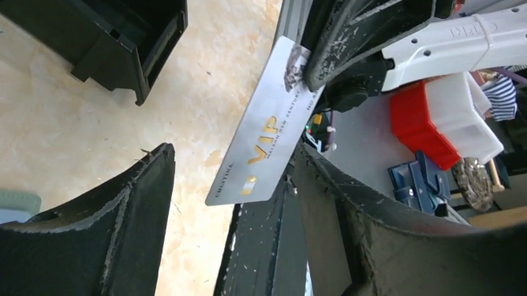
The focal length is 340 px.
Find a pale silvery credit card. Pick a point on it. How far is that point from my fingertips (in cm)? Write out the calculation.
Where the fingertips would meet: at (233, 150), depth ≈ 14.9 cm
Pale silvery credit card: at (282, 103), depth ≈ 16.3 cm
Forward = object depth − fingertip depth = 16.3 − 14.9 = 1.4 cm
Right of the fingertips ≈ 2.4 cm
Down from the fingertips ≈ -2.1 cm
Straight-line distance = √(forward² + right² + down²) = √(1.4² + 2.4² + (-2.1)²) = 3.5 cm
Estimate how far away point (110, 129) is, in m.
0.308
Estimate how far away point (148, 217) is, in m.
0.103
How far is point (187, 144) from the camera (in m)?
0.361
